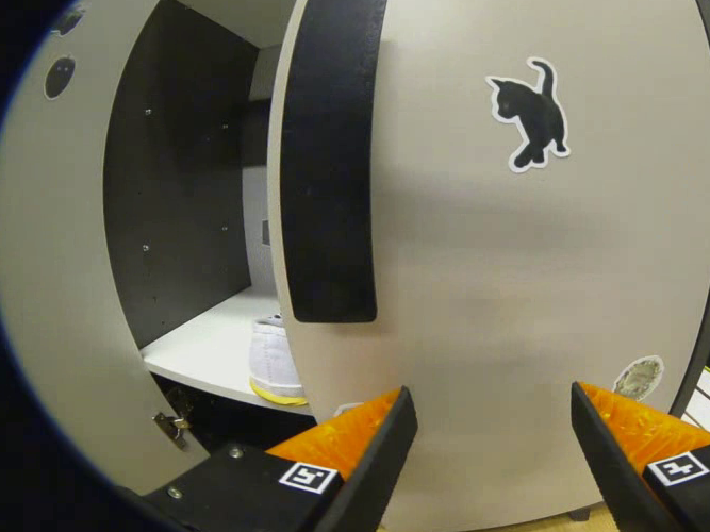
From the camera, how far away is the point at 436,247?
0.144 metres

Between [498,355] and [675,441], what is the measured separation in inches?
4.04

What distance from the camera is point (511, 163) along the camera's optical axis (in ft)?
0.417

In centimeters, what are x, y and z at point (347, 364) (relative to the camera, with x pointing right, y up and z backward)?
(-0.7, -5.7, -17.0)

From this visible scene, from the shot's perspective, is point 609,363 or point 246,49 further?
point 246,49

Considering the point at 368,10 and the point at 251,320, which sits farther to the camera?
the point at 251,320

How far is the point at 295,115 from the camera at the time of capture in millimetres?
105

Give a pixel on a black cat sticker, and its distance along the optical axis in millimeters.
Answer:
[531,118], 119 millimeters

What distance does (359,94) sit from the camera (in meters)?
0.100

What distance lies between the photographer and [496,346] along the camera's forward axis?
15.4 cm

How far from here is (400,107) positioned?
12.8 cm

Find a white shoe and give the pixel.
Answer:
(274, 361)

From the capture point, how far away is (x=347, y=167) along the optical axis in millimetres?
108

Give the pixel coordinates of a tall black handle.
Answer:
(329, 148)

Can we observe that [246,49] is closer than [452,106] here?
No

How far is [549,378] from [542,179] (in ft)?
0.409

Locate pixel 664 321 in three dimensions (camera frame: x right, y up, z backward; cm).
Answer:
(17.7, -4.6, -13.5)

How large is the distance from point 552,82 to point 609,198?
0.071 metres

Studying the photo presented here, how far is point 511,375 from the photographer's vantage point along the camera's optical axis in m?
0.159

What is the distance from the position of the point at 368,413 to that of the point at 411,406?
1.14 inches
